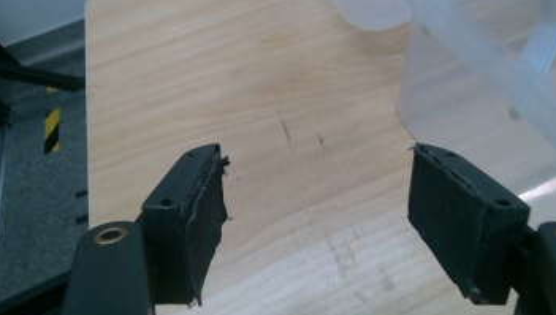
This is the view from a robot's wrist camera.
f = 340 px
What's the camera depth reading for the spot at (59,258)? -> 89.0 centimeters.
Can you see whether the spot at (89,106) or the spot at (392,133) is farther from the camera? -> The spot at (89,106).
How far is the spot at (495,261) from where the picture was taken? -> 7.2 centimeters.
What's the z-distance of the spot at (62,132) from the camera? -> 110.8 centimeters.
